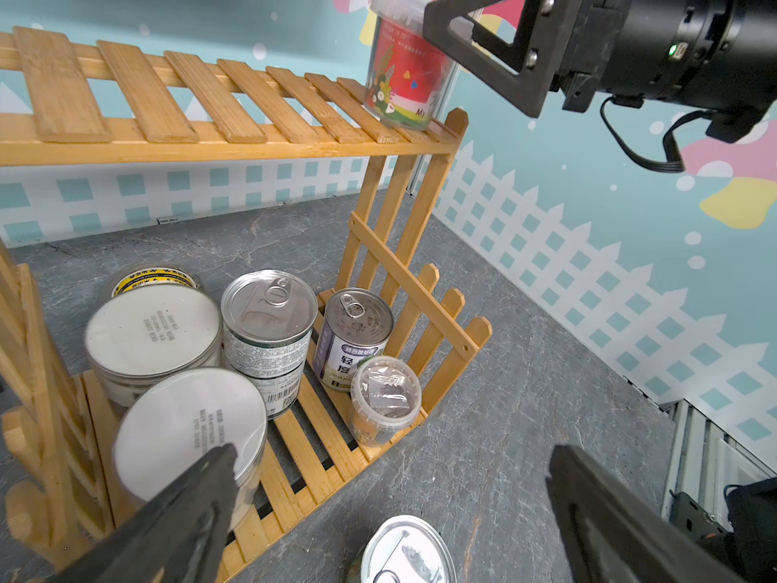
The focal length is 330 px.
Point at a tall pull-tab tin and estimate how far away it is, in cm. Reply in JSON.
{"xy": [268, 308], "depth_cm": 26.8}
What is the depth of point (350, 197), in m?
0.716
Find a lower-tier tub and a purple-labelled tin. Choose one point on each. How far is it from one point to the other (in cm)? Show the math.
Lower-tier tub: at (384, 394), depth ≈ 31.1 cm
Purple-labelled tin: at (357, 333), depth ≈ 32.8 cm
Difference across the image ≈ 5.9 cm
Depth difference = 32.8 - 31.1 = 1.7 cm
Distance = sqrt(difference across the image^2 + depth difference^2) = sqrt(5.9^2 + 1.7^2) = 6.1 cm
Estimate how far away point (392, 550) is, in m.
0.247
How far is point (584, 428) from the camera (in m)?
0.470
